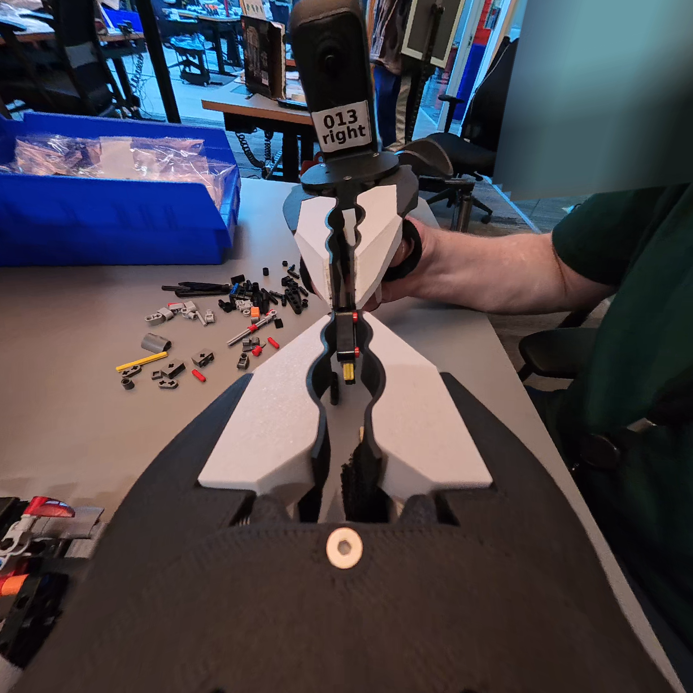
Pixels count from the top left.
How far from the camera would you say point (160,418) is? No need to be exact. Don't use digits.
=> Nine inches
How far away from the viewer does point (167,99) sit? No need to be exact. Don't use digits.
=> Forty-four inches
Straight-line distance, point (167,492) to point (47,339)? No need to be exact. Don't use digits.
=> Thirteen inches
